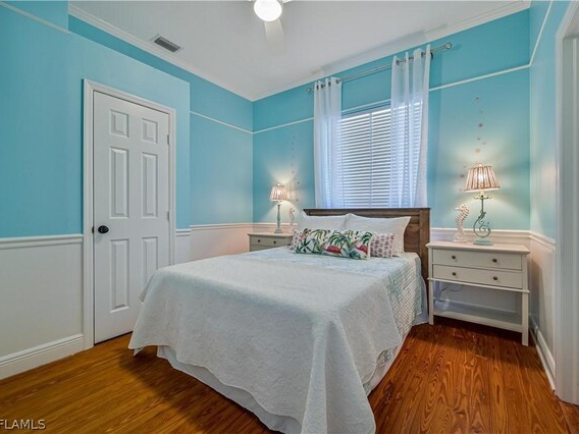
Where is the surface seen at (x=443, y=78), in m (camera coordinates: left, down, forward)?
(-1.64, -1.46, 2.75)

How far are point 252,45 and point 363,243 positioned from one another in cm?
254

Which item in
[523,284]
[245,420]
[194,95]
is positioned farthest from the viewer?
[194,95]

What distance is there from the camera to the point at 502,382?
1.62 metres

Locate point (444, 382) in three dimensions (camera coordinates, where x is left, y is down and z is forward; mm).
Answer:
(-989, 1049, 1651)

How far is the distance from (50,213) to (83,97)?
3.18 ft

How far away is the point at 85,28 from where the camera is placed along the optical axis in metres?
2.66

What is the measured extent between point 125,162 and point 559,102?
10.6ft

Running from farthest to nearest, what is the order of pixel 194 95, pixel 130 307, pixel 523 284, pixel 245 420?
pixel 194 95 > pixel 130 307 > pixel 523 284 > pixel 245 420

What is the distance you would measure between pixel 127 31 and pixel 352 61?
251cm

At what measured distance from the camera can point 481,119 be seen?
101 inches

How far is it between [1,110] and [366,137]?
3219 mm

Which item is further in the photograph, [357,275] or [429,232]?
[429,232]

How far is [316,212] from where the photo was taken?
3.48m

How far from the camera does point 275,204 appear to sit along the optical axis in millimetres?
4211

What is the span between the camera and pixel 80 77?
223cm

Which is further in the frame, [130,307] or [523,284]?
[130,307]

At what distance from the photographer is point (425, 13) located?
8.23ft

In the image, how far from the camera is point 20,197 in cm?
195

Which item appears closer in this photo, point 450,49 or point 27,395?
point 27,395

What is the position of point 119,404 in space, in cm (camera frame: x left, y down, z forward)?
(96, 107, 156)

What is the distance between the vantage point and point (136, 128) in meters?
2.60

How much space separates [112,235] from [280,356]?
200cm
